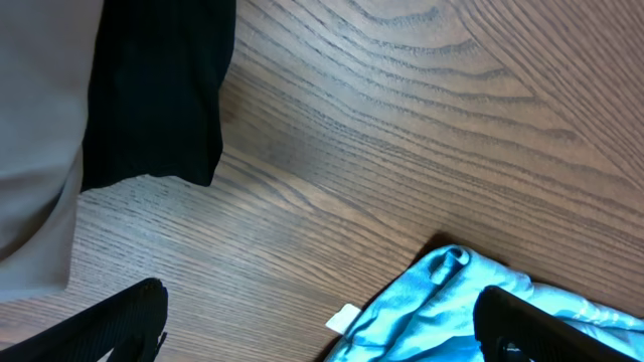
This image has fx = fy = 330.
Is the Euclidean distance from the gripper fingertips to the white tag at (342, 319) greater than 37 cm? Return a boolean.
false
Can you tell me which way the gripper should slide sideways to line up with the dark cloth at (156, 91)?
left
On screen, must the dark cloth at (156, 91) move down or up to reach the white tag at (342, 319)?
down
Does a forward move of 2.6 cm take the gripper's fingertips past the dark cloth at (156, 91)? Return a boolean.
false
